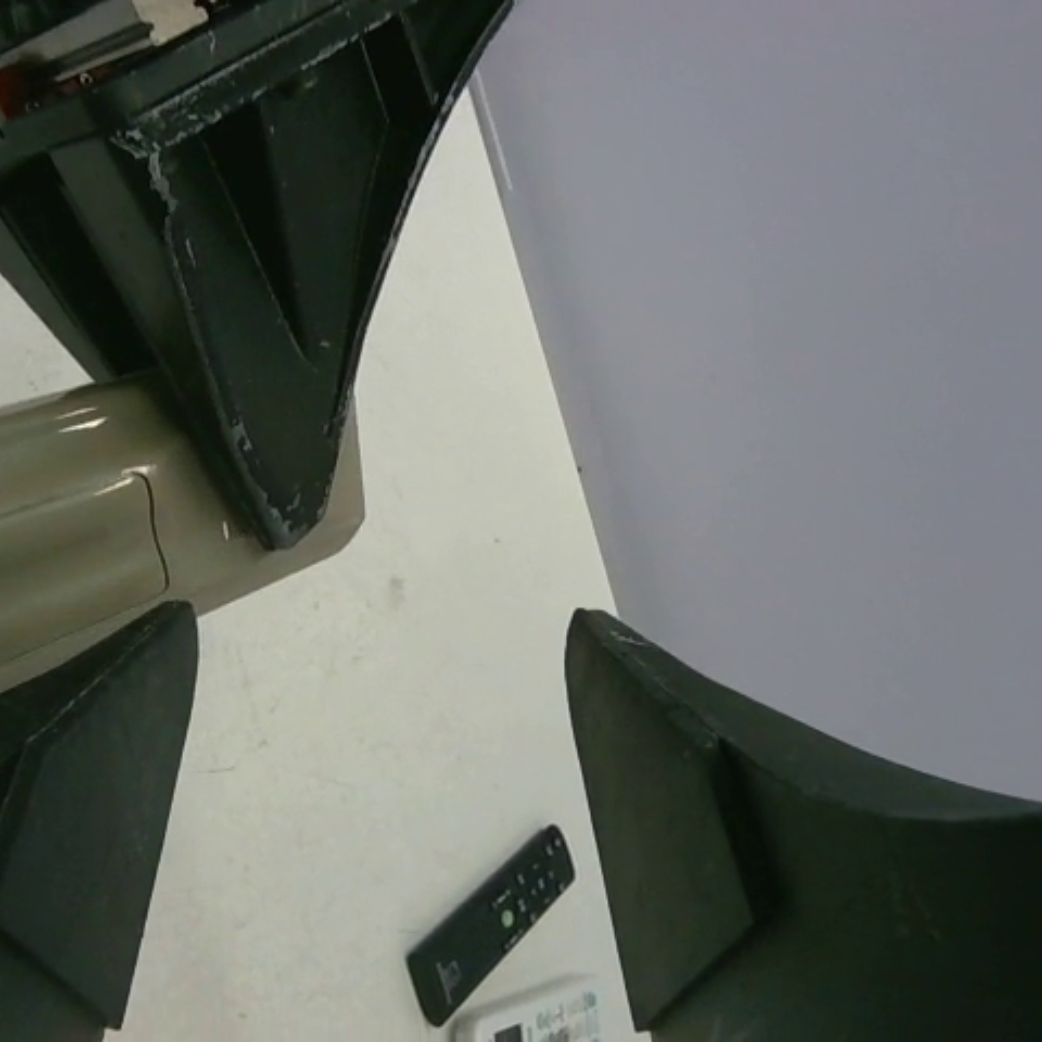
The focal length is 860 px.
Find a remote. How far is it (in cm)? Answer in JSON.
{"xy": [474, 938], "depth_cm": 46.5}
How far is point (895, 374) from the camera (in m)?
0.579
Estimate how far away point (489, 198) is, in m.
0.720
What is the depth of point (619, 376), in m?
0.722
